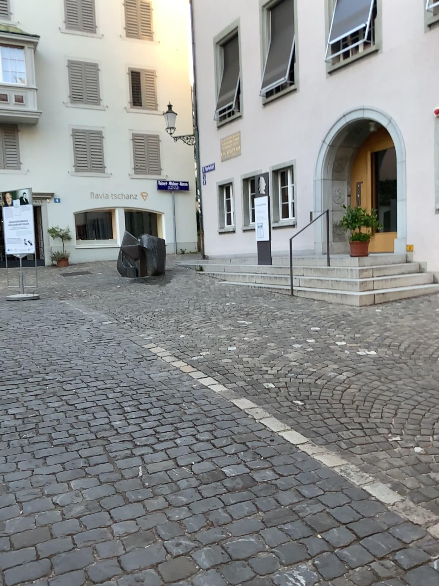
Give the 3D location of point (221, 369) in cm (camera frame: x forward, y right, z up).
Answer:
(465, 2, -72)

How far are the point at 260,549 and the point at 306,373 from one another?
2466 millimetres

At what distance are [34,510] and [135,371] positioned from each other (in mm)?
2357

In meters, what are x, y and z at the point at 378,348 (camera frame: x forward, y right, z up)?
(4.94, 1.60, -0.56)

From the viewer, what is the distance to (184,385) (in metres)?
4.35

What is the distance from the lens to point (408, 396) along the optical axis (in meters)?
3.89

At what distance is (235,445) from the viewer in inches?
123

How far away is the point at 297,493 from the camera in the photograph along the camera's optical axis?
255 centimetres

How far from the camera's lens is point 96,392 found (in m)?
4.12

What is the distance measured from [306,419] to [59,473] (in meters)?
1.71

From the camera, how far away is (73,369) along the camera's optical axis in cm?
478

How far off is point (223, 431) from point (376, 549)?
1384 millimetres

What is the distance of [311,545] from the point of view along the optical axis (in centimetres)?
213

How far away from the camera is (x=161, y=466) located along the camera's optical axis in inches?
111

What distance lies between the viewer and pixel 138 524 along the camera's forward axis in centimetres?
228

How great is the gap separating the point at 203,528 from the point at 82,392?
216 cm

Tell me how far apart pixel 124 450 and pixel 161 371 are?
1.71 meters

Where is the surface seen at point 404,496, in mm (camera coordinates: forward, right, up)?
(2566, 958, -1056)
